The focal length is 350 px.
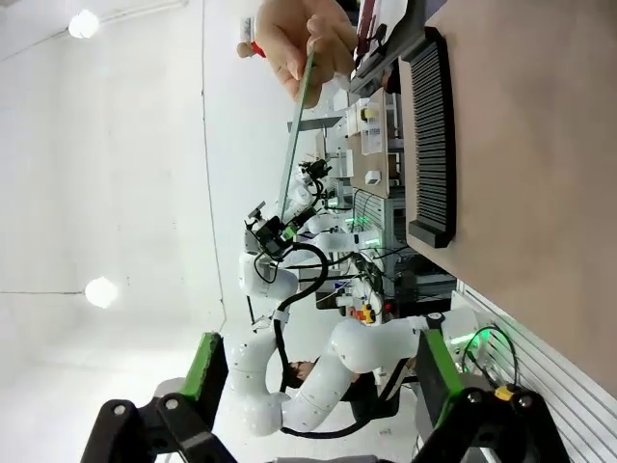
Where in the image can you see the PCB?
(297, 116)

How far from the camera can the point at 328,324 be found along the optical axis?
490.2 centimetres

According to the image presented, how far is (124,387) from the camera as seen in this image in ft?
11.720

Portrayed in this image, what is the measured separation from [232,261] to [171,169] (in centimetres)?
158.1

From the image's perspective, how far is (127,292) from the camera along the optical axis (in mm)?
4913

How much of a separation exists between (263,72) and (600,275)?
466.8cm

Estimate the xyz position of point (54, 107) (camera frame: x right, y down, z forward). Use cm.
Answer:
(-392.7, -202.2, 402.2)

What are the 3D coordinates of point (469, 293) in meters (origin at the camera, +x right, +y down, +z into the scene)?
(0.467, 0.160, 0.933)

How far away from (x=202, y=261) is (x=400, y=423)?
347.5 cm

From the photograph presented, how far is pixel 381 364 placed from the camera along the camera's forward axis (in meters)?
0.853

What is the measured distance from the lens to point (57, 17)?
324.3 cm

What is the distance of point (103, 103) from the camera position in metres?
4.143

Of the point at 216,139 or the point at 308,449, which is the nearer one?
the point at 308,449

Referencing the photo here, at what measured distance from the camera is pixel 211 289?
5.017m

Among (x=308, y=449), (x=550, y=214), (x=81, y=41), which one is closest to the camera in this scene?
(x=550, y=214)

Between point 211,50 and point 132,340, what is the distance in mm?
4316

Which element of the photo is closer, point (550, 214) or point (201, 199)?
point (550, 214)

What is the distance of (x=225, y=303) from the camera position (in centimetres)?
503.1
